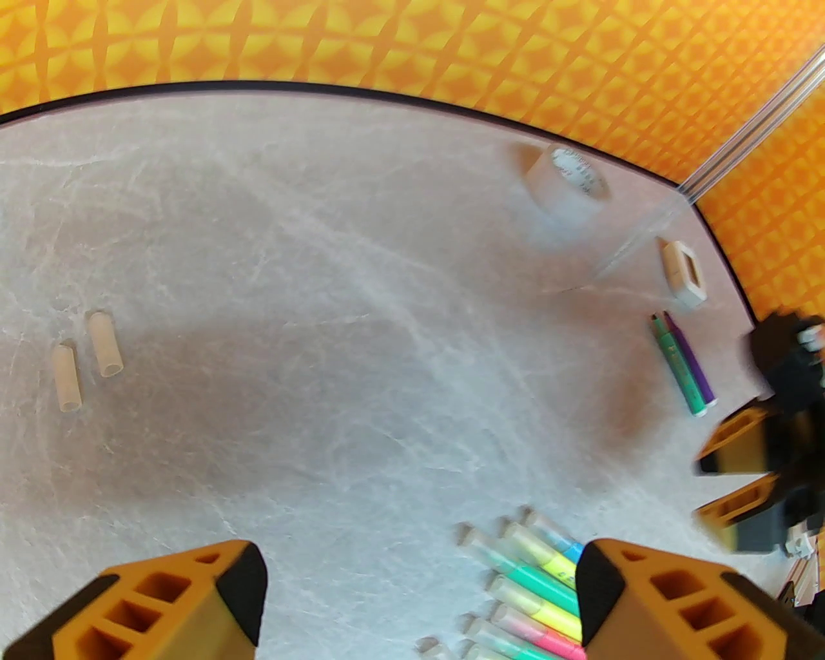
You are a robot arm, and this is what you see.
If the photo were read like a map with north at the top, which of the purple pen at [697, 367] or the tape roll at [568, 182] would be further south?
the purple pen
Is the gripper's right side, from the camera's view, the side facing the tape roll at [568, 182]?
yes
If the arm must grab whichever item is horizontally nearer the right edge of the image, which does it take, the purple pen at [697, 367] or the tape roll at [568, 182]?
the purple pen
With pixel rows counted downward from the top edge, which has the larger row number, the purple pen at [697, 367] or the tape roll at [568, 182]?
the purple pen
